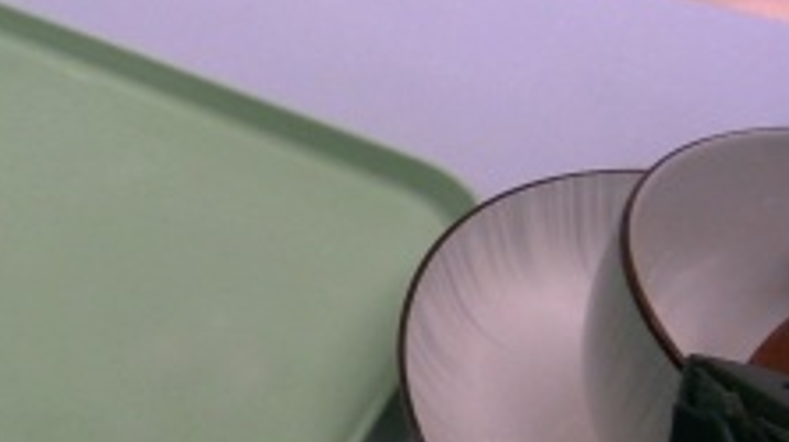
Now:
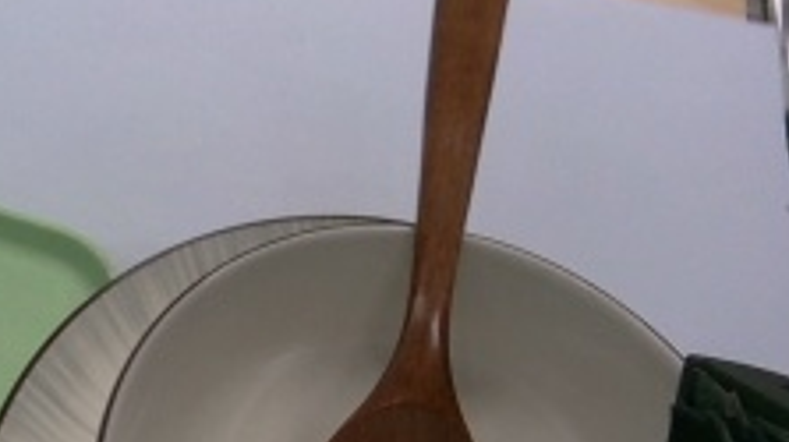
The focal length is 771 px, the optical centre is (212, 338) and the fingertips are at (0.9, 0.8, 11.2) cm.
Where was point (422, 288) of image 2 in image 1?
out of view
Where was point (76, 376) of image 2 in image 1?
[468, 271]
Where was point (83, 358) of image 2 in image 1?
[474, 256]
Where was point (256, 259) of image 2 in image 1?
[715, 148]
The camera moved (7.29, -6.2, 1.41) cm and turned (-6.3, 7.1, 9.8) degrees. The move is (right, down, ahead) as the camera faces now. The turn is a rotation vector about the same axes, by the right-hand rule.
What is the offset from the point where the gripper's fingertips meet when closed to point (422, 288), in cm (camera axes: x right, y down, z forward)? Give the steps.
Match in image 1: out of view, so can't triangulate
Depth by eye ≈ 15.5 cm
Right of the camera = (x − centre x) × depth / focal length = (422 − 212) × 15.5 / 771 = 4.2 cm
Down from the camera = (y − centre y) × depth / focal length = (288 − 338) × 15.5 / 771 = -1.0 cm
Offset = (right, down, depth) − fingertips = (4.2, -1.0, 15.5) − (0.9, 0.8, 11.2) = (3.3, -1.8, 4.3) cm
Between the fingers? no
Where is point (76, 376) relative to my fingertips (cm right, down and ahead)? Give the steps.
Match in image 1: (468, 271)
Lens distortion: small
With the camera's turn undone = (468, 271) rotated by (6.3, -7.1, -9.8) degrees = (348, 154)
Disparity in x = 348 − 76 = 272 px
Pixels from centre = 348 − 212 = 136 px
Depth = (focal length × move right − pixels from centre × move ahead) / disparity = (771 × 7.29 − 136 × 1.41) / 272 = (5620.59 − 191.76) / 272 = 5428.83 / 272 = 20.0 cm
Right of the camera = (x − centre x) × depth / focal length = (76 − 212) × 20.0 / 771 = -3.5 cm
Down from the camera = (y − centre y) × depth / focal length = (376 − 338) × 20.0 / 771 = 1.0 cm
Offset = (right, down, depth) − fingertips = (-3.5, 1.0, 20.0) − (0.9, 0.8, 11.2) = (-4.4, 0.2, 8.8) cm
Between the fingers? no
